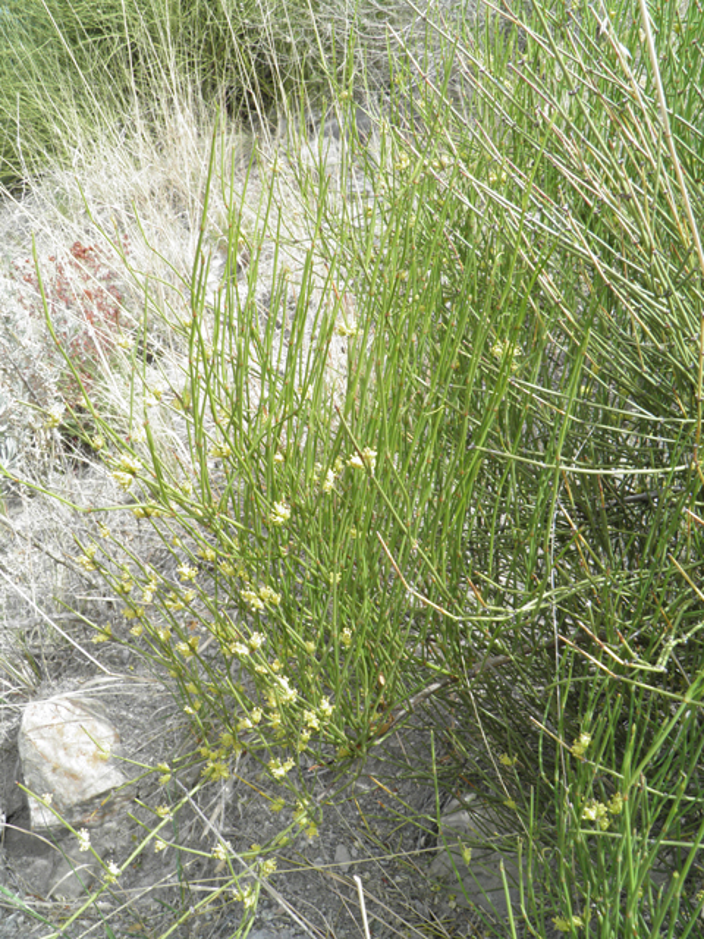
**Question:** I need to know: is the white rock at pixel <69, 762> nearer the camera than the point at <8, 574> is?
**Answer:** yes

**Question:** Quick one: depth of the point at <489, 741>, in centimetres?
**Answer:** 78.4 cm

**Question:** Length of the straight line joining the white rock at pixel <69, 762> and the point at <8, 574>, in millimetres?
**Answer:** 273 mm

